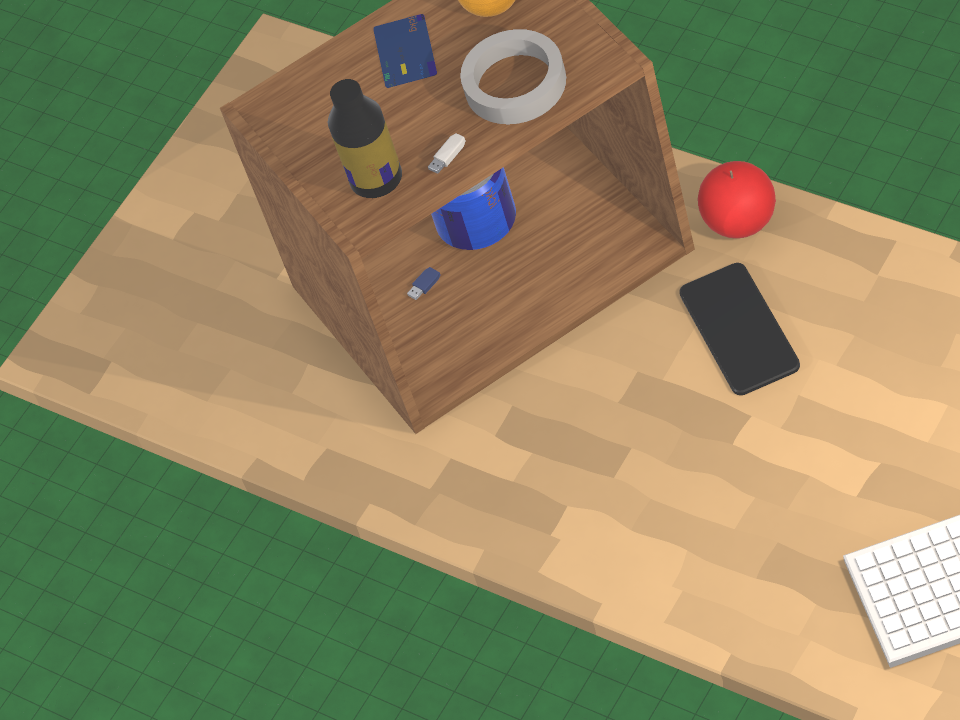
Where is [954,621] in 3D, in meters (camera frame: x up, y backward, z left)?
(-0.251, -2.926, -0.456)

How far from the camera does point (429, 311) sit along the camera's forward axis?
10.735ft

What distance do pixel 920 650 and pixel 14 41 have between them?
242.2 centimetres

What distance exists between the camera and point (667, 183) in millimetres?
3171

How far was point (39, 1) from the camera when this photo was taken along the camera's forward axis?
493.0cm

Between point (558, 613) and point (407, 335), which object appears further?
point (407, 335)

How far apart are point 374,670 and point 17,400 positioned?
750 mm

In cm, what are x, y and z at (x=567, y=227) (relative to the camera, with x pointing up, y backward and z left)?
(14.4, -330.2, -9.5)

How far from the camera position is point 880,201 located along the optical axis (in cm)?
436.7

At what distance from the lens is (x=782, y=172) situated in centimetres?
443.2

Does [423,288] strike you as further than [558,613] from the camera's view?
Yes

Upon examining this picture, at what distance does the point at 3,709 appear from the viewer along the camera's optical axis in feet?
13.648

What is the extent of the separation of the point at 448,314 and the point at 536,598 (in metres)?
0.368

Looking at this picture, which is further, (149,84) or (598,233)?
(149,84)

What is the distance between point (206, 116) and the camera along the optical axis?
351.3 cm

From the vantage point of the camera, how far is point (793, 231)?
325.3cm

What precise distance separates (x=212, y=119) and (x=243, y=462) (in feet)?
1.591
